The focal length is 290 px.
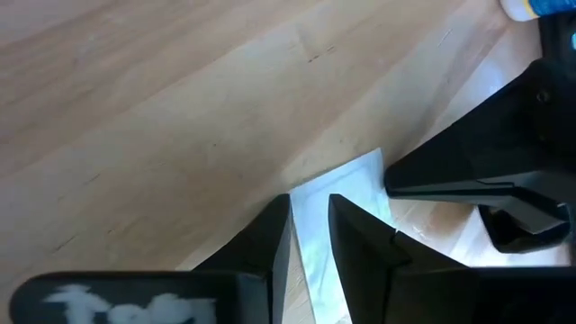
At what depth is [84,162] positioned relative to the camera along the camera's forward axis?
0.254 ft

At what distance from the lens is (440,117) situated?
0.168m

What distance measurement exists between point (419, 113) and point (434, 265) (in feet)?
0.380

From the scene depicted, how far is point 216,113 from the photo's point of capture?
97mm

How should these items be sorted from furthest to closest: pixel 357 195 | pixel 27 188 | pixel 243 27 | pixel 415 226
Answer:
pixel 415 226 → pixel 357 195 → pixel 243 27 → pixel 27 188

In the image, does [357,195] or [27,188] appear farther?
[357,195]

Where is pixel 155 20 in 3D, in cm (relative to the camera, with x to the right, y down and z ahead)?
(-3.9, -4.2, 8.7)

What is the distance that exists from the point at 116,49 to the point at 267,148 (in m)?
0.055

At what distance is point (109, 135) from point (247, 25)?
58 millimetres

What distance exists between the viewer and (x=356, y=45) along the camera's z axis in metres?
0.131

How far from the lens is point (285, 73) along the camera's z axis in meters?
0.111

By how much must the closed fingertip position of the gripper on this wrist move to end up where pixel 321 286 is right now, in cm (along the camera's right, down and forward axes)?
(0.4, 3.3, 1.1)

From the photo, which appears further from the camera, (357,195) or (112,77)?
(357,195)

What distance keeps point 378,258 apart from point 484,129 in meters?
0.091

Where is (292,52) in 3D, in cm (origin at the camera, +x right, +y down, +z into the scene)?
(0.2, -4.2, 11.3)

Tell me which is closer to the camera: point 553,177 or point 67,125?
point 67,125

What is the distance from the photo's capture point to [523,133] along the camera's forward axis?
0.114 metres

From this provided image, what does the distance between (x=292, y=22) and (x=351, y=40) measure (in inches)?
1.23

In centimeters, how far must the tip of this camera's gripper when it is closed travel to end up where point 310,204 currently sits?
0.8

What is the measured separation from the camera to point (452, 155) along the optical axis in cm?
12.3

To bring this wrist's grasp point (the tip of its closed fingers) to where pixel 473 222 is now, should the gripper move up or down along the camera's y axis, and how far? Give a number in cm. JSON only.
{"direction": "down", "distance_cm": 2.0}

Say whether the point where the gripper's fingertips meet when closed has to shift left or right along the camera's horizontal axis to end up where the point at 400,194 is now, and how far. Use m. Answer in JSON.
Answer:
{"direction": "right", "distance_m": 0.041}

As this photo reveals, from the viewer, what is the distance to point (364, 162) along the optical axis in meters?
0.133

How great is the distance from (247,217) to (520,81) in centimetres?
12.5

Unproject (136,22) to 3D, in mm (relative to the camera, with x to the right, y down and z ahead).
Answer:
(-43, -40, 84)

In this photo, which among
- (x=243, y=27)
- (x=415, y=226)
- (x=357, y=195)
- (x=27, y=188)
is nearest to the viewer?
(x=27, y=188)

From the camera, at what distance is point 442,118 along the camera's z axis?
0.168 m
